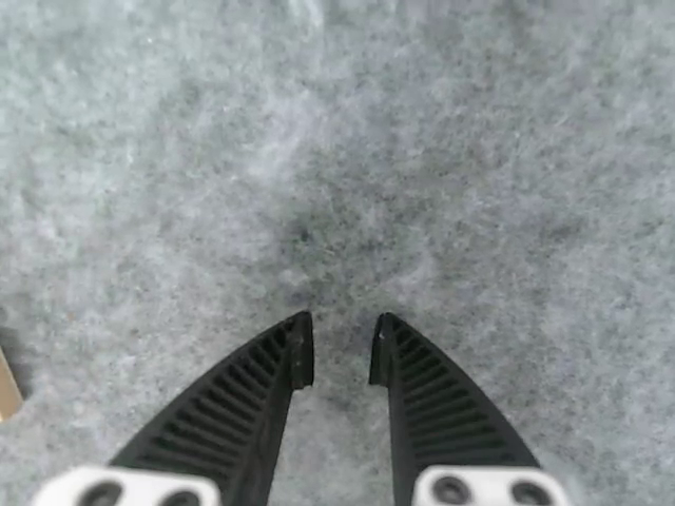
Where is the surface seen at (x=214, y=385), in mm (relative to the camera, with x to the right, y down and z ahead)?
(-23, 27, 95)

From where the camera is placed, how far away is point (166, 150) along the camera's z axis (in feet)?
0.413

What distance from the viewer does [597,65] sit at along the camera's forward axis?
121mm

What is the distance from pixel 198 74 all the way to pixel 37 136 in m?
0.046

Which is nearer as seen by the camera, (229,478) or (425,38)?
(229,478)

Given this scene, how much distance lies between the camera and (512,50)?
12.0 cm

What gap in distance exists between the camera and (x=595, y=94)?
121 millimetres

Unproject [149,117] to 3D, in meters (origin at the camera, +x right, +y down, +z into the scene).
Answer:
(-0.048, -0.034, 0.125)

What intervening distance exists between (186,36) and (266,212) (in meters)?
0.049

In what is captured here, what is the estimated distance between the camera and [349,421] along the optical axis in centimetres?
13.4

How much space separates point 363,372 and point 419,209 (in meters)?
0.047

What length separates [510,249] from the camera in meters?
0.127

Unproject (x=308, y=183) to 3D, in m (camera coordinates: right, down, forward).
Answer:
(-0.006, -0.017, 0.126)

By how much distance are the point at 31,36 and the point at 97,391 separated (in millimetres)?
96

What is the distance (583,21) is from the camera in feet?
0.391

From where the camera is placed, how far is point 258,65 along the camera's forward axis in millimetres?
122

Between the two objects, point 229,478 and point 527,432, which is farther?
point 527,432

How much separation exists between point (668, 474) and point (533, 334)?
5.8cm

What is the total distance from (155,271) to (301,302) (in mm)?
40

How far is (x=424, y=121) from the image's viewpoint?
0.123 m

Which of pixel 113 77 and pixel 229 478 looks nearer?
pixel 229 478
